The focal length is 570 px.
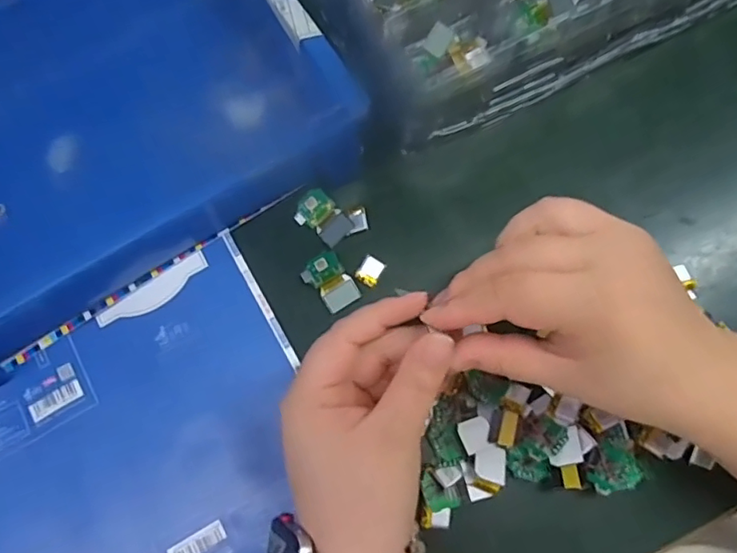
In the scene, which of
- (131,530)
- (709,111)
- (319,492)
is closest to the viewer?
(319,492)

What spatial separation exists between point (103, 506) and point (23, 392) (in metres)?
0.087

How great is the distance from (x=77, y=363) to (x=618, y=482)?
1.070 ft

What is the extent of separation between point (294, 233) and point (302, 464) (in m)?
0.158

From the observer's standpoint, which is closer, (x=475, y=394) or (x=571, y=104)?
(x=475, y=394)

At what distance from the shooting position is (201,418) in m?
0.345

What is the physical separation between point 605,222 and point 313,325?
0.181m

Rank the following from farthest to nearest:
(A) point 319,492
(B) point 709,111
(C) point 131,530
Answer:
1. (B) point 709,111
2. (C) point 131,530
3. (A) point 319,492

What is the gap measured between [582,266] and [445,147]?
17.7cm

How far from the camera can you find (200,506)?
1.100 feet

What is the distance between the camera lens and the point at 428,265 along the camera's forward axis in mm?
367

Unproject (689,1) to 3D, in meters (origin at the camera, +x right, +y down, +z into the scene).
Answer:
(0.210, -0.180, 0.368)

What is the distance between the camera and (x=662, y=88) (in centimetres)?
38.6

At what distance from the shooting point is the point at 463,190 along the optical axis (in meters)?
0.377

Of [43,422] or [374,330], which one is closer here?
[374,330]

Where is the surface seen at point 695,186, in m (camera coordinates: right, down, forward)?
(0.213, -0.059, 0.367)

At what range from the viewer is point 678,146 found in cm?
37.4

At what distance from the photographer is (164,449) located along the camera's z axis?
0.345 metres

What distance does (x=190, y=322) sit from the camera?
356 millimetres

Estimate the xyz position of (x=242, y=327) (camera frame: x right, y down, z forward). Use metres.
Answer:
(-0.078, 0.032, 0.351)

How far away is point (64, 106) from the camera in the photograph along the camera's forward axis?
0.414 m

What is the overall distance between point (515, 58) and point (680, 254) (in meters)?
0.162
